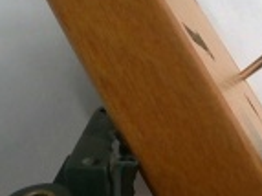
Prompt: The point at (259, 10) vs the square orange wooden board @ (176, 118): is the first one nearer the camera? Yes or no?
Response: no

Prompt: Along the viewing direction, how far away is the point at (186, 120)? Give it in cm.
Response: 7.6

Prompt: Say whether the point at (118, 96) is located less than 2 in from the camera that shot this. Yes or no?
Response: no

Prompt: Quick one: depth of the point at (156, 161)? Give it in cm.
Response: 7.7

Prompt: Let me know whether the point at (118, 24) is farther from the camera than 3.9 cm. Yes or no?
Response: yes

